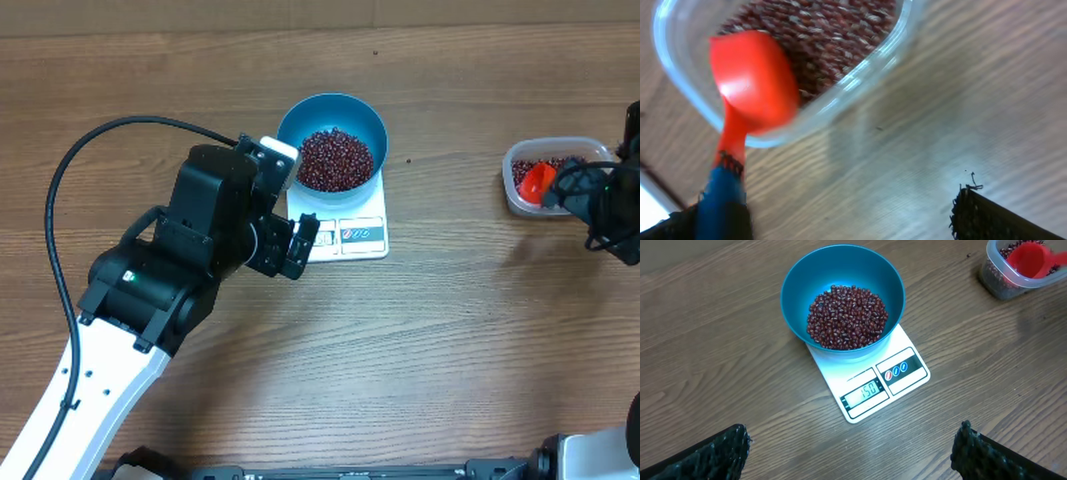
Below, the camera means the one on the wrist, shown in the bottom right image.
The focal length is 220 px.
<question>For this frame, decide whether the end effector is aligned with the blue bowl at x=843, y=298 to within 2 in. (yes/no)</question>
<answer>Yes</answer>
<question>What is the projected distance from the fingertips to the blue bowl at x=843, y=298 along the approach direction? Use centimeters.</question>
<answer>28 cm</answer>
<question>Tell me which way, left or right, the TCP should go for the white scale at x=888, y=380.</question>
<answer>Right</answer>
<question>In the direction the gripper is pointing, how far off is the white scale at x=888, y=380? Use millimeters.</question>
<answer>222 mm</answer>
